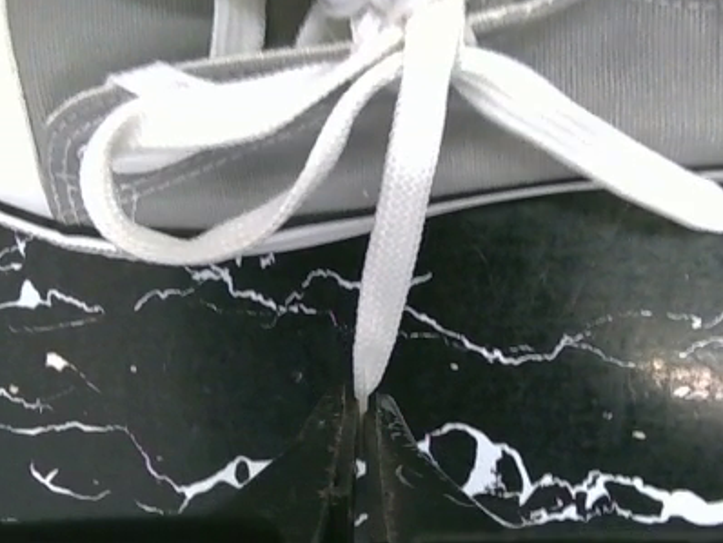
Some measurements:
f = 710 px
The point at (118, 402) and the point at (562, 202): which one is nearer to the camera?
Answer: the point at (562, 202)
How far apart, point to point, are the point at (562, 202) and the point at (118, 402)? Measure in cm. Round it.
Answer: about 14cm
distance camera the point at (198, 108)
Measure in cm. Round it.
Answer: about 13cm
Which sits in front relative to the camera, the point at (71, 382) or the point at (137, 189)?
Answer: the point at (137, 189)
Could you estimate how far the point at (413, 286) is from the camera? Measure in cm. Round it.
Answer: about 18cm
